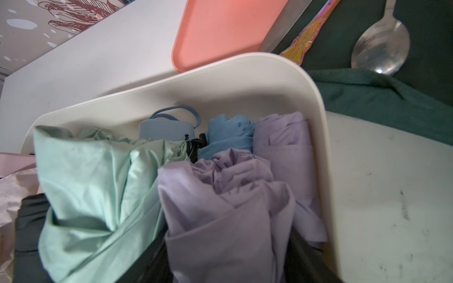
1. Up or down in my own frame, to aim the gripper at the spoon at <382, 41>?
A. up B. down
A
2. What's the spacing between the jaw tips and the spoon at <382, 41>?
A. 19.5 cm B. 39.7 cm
A
